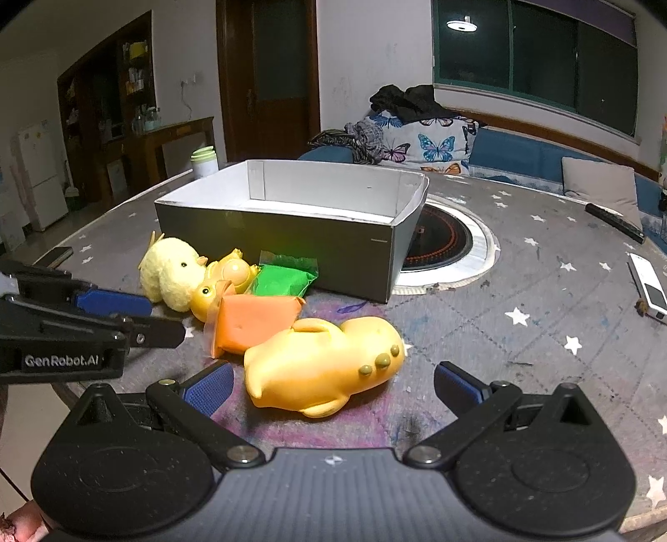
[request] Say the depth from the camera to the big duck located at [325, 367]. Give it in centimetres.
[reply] 16.1 cm
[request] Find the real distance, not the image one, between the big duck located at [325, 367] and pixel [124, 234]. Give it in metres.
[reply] 0.454 m
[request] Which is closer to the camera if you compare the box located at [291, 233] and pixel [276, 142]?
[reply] the box located at [291, 233]
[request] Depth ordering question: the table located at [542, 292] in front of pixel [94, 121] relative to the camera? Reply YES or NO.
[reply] YES
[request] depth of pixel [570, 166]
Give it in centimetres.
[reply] 141.1 cm
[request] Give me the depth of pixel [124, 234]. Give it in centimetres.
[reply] 42.7 cm
